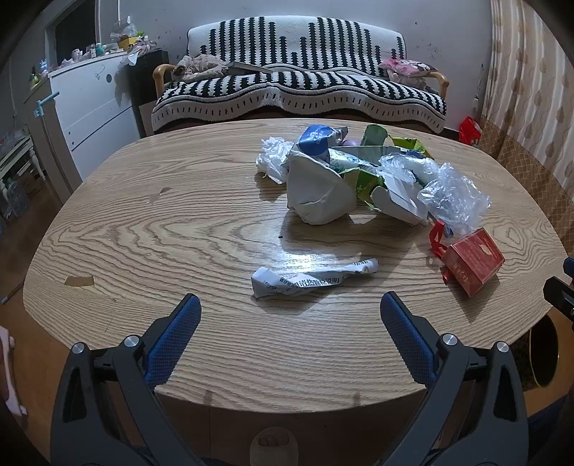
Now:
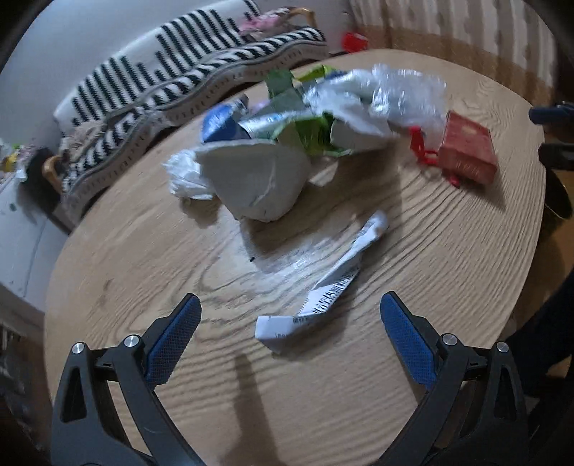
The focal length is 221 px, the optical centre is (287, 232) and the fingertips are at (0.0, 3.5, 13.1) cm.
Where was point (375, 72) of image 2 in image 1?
[441, 168]
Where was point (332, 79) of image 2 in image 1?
[410, 155]
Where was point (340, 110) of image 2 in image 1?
[395, 181]
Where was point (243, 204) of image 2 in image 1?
[297, 200]
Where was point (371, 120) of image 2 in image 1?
[415, 201]
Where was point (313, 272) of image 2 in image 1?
[311, 267]
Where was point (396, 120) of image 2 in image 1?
[432, 211]
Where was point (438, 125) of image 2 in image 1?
[464, 232]
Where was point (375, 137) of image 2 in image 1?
[409, 213]
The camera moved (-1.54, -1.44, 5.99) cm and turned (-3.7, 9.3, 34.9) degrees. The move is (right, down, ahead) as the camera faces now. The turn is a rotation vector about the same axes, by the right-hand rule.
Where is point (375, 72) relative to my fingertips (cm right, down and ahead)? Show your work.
Match in image 1: (441, 168)
Lens distortion: large, but it mostly cancels out here
With the camera's turn undone = (441, 168) rotated by (3.7, -9.3, -34.9) degrees = (335, 95)
Shift in x = 335 − 375 = -40 px
Pixels from centre = 335 − 287 = 48 px
Depth = (focal length × move right − pixels from centre × move ahead) ÷ shift = (221 × (-1.54) − 48 × 5.99) ÷ (-40) = (-340.34 − 287.52) ÷ (-40) = -627.86 ÷ (-40) = 15.7 cm
Right of the camera ≈ 8.3 cm
Down from the camera ≈ -15.3 cm
From the fingertips = (right, down, depth) − fingertips = (8.3, -15.3, 15.7) − (0.0, 3.5, 13.1) = (8.3, -18.8, 2.6) cm
Would the fingertips close on that exact spot? no
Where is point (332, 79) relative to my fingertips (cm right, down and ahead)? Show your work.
Match in image 1: (410, 155)
Lens distortion: too large to triangulate
Estimated depth ≈ 17.3 cm
Right of the camera ≈ 4.3 cm
Down from the camera ≈ -14.8 cm
From the fingertips = (right, down, depth) − fingertips = (4.3, -14.8, 17.3) − (0.0, 3.5, 13.1) = (4.3, -18.3, 4.2) cm
Would the fingertips close on that exact spot? no
